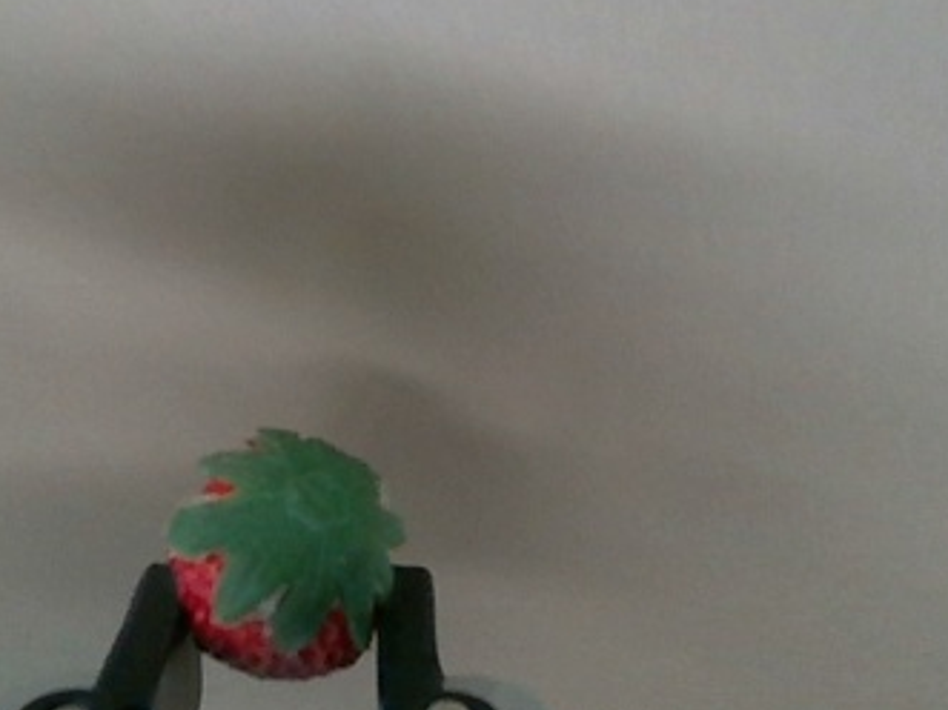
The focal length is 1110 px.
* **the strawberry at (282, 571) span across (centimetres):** 3.0
